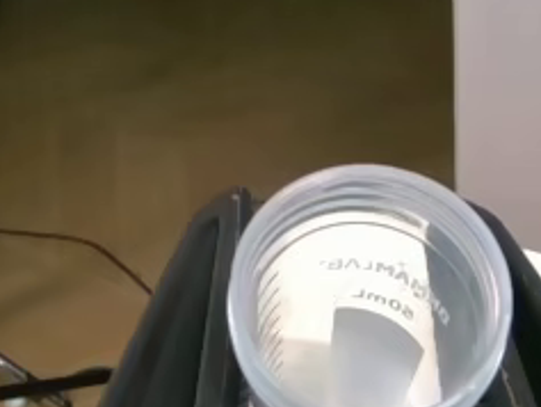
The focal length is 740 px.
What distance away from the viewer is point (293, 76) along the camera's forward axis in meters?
1.875

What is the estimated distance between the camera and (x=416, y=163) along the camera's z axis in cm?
156.4

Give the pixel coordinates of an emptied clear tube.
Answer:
(368,332)

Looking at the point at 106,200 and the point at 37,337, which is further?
the point at 106,200

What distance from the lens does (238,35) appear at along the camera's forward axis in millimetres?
2072

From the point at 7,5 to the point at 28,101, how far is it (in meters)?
0.683

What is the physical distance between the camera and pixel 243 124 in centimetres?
176.4

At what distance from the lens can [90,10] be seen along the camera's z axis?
2395mm

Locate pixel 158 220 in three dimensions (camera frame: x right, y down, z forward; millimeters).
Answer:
(-237, 38, 1568)

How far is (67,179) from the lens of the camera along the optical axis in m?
1.743

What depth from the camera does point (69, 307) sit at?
143.0 cm

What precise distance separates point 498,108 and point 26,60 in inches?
65.78

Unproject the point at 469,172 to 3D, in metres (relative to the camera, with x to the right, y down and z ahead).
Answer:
(0.270, -0.041, 1.009)

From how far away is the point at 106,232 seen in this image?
5.177 ft

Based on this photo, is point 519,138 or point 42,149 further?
point 42,149

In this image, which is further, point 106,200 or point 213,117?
point 213,117

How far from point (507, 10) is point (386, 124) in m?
0.819

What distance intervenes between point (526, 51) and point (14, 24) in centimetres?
196.6
